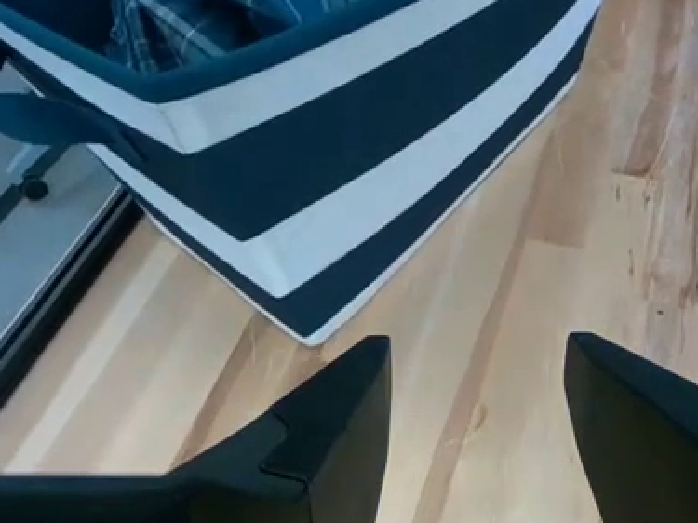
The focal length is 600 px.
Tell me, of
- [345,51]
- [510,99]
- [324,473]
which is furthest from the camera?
[510,99]

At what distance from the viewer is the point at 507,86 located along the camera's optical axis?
1.331ft

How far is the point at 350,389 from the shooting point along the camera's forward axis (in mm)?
82

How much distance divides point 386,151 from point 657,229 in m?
0.26

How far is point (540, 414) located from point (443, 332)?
0.09 meters

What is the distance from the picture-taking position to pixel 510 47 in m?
0.37

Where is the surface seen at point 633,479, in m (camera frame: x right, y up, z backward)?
(0.037, -0.028, -0.074)

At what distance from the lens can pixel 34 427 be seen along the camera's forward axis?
46.3 centimetres

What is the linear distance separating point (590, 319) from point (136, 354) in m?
0.35

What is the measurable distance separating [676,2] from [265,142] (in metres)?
0.59

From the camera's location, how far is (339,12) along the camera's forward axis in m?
0.24

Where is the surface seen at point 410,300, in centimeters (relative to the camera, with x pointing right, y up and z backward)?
(4.9, -3.1, -47.1)

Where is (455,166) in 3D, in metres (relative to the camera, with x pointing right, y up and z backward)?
(0.078, 0.069, -0.434)

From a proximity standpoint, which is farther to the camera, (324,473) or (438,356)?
(438,356)

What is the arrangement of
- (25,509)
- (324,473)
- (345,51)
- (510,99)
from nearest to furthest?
(25,509)
(324,473)
(345,51)
(510,99)

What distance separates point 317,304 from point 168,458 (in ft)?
0.51

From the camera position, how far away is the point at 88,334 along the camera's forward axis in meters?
0.50

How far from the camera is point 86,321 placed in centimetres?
50.8

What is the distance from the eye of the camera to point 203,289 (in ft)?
1.66

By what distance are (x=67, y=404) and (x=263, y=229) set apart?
25.5 cm

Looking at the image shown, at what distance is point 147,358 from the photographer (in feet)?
1.57

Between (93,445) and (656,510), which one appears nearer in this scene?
(656,510)
